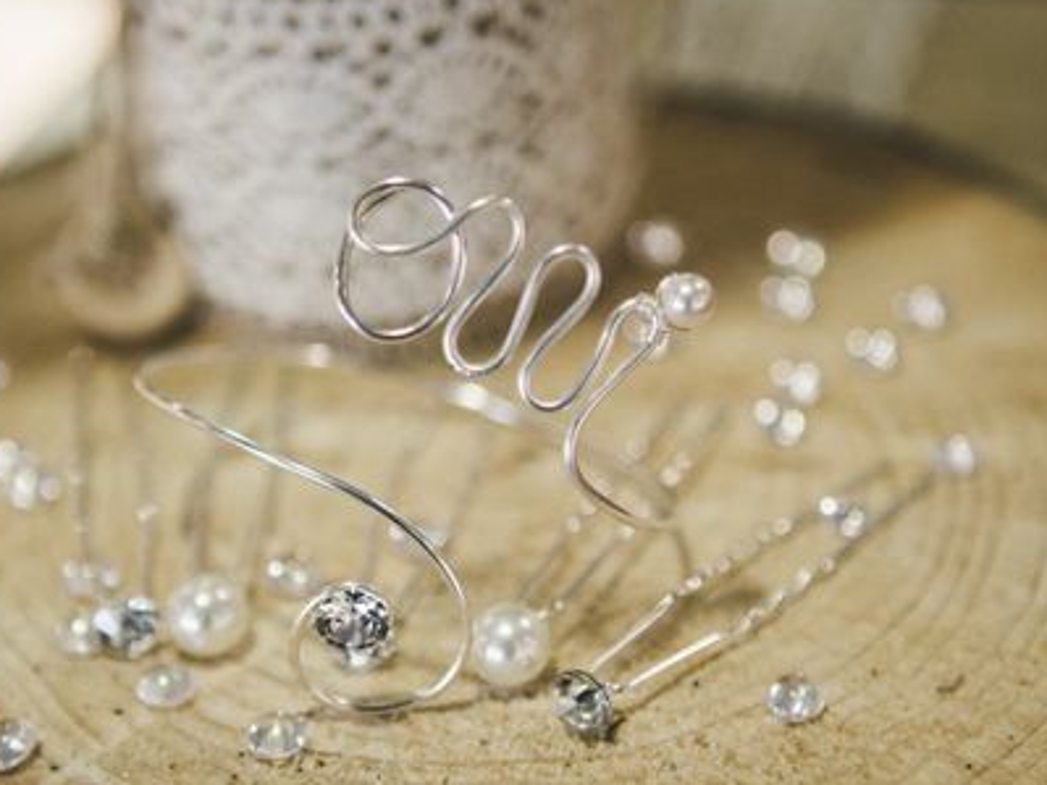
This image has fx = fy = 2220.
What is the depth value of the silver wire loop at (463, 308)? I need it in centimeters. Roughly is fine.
The camera is 27cm from the silver wire loop at (463, 308).
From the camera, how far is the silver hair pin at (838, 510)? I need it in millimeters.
The camera is 295mm from the silver hair pin at (838, 510).
